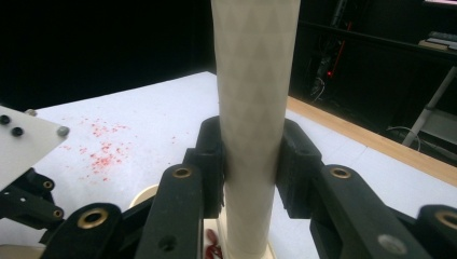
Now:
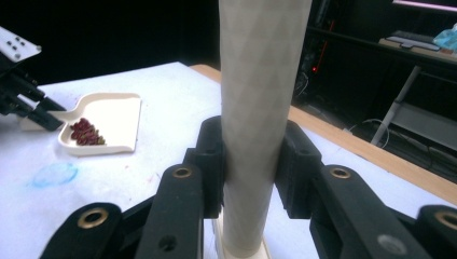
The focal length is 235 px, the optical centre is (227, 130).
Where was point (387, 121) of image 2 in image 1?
[416, 129]
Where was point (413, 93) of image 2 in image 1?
[446, 99]
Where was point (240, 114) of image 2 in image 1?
moved
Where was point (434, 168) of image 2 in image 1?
out of view
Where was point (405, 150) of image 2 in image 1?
hidden
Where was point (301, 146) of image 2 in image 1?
on the gripper
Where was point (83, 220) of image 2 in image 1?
on the gripper
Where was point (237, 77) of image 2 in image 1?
moved
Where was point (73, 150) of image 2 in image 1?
hidden
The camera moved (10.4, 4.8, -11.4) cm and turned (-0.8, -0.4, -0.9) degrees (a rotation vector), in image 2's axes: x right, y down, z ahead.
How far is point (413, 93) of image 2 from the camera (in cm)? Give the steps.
Match in image 1: (446, 99)
Lens distortion: small
Without the rotation = (446, 99) rotated by (0.8, 0.4, 0.9) degrees = (450, 99)
Shift in x = 450 - 413 = 37 px
Pixels from centre = 450 - 227 = 223 px
Depth = (focal length * move right - pixels from centre * move ahead) / shift = (235 * 10.4 - 223 * (-11.4)) / 37 = (2444 - (-2542.2)) / 37 = 4986.2 / 37 = 134.8 cm
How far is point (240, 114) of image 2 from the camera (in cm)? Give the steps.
Match in image 1: it moved, so can't triangulate
Depth ~ 7.7 cm
